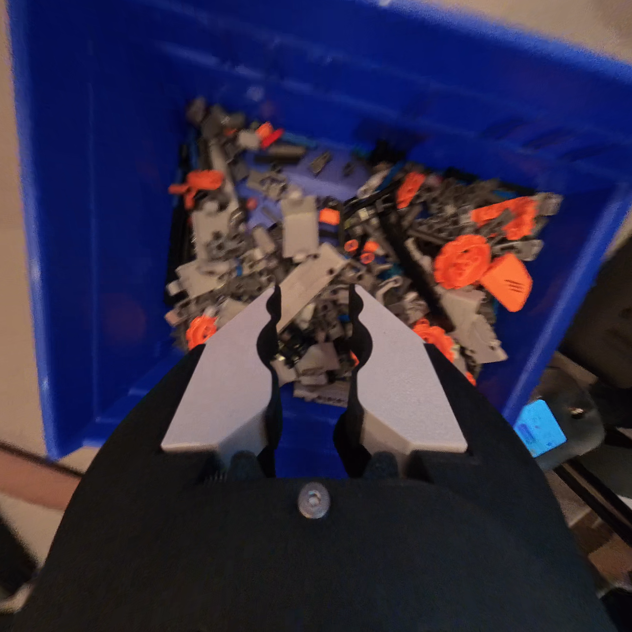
### Find the distance between the surface at [320, 86] and the camera. [centimetres]
13.1 centimetres.

### What depth would a depth sensor at the camera report for the surface at [68, 275]? [centimetres]
12.1 centimetres.

### From the camera's point of view, which is nearer: the surface at [262, 351] or the surface at [186, 331]?
The surface at [262, 351].

### If I'm looking through this camera, how far away is the surface at [201, 199]? [centimetres]
18.7 centimetres.

### need distance the surface at [324, 369] to the surface at [186, 331]
[centimetres]
11.4 centimetres.

### What's the depth to the surface at [324, 369]? [centimetres]
20.8 centimetres.

### At what distance from the camera does the surface at [342, 193] appear? [centimetres]
19.4 centimetres.

